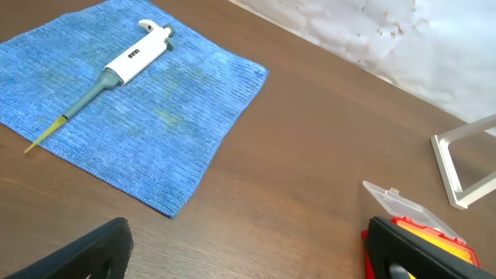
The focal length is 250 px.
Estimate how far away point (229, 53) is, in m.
0.455
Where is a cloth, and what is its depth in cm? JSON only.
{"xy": [142, 139], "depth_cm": 30.4}
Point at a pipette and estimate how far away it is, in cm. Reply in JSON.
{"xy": [126, 66], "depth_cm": 33.7}
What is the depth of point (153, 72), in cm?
36.9
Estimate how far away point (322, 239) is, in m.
0.317
